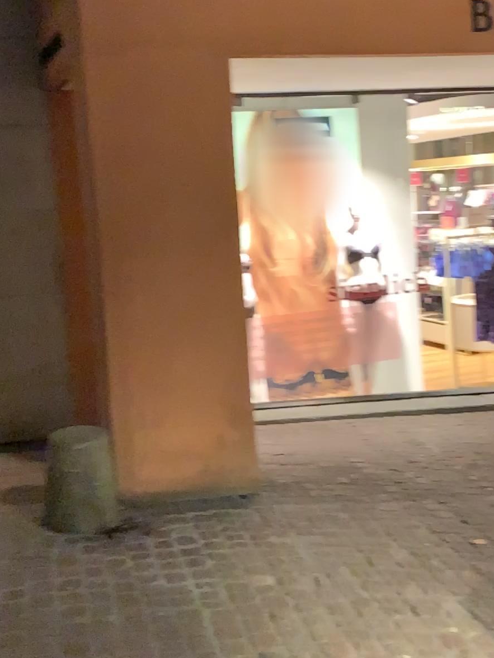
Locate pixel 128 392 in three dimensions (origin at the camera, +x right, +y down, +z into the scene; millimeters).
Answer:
(-567, 304, 4334)

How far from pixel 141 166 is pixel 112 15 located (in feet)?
2.35

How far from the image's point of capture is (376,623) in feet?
10.6

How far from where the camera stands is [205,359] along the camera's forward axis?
445 cm

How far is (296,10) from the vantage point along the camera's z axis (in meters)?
4.42

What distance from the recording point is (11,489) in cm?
452

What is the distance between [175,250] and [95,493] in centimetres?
119

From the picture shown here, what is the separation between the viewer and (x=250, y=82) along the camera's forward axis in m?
4.62

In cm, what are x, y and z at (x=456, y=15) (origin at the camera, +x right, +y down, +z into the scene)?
(114, -171, 471)

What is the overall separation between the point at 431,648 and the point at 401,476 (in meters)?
1.82

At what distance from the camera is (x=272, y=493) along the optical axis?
457cm

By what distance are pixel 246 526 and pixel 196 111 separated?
6.48 ft

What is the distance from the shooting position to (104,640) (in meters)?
3.06

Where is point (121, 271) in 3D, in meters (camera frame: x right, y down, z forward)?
(-0.60, -0.28, 4.25)

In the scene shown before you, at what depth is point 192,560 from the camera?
147 inches

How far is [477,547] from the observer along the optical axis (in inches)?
154
